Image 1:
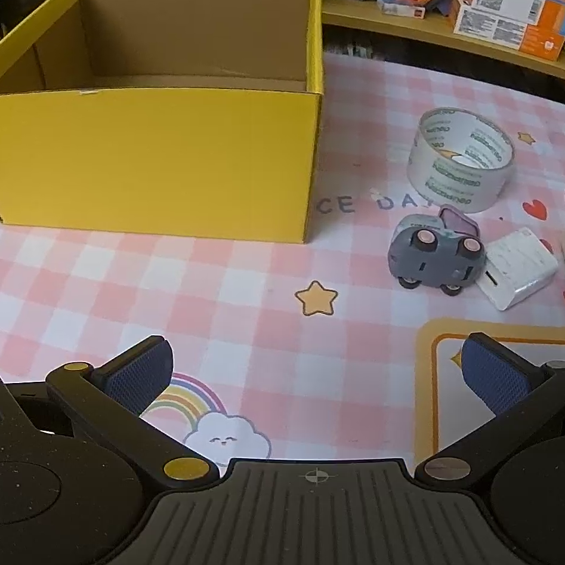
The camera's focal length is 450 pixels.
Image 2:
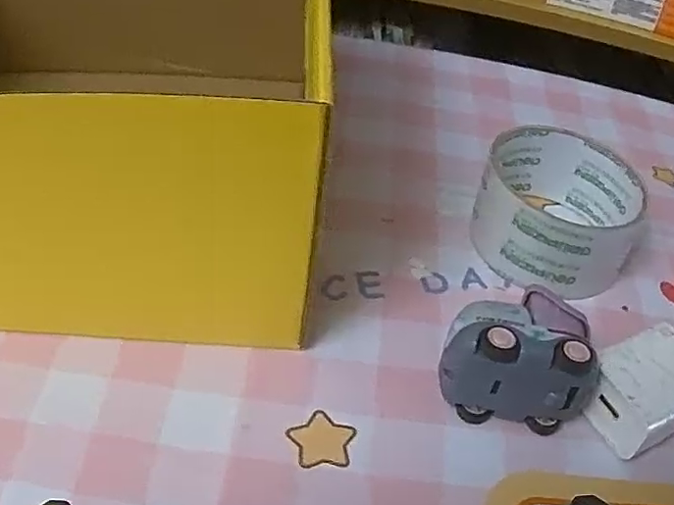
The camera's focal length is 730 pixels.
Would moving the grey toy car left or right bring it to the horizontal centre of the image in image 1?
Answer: left
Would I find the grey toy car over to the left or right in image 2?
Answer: right
